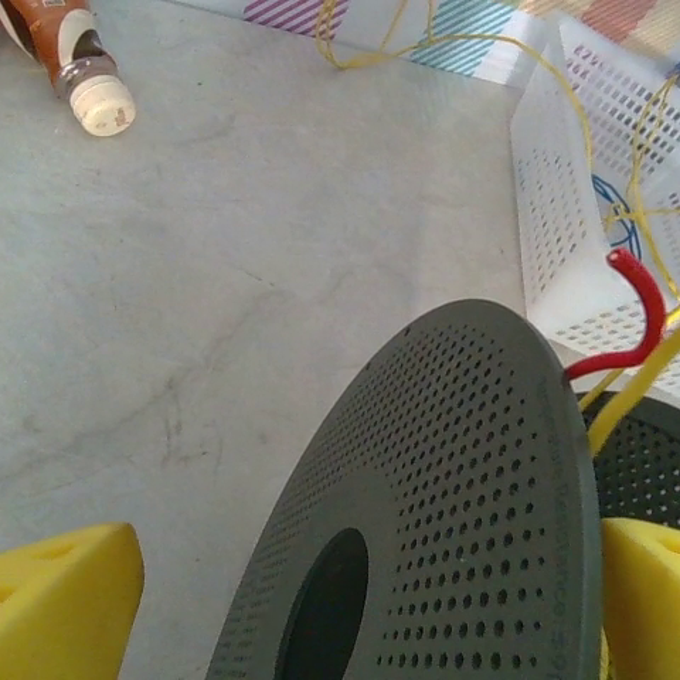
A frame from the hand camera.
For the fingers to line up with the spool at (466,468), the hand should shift 1.9 centimeters right.
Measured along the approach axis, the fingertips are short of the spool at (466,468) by 1.6 centimeters.
